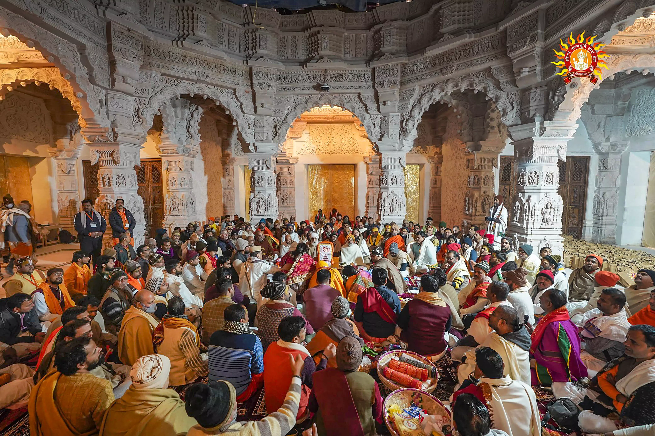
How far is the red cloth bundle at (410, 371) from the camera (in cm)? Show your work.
Endpoints: (388, 363), (428, 376)
Real span ≈ 36.8 cm
Apparent span = √((428 − 388)² + (376 − 363)²) = 42 px
Focal length ≈ 320 px
Distance from the camera = focal length × real span ÷ apparent span = 320 × 36.8 ÷ 42 = 280.4 cm
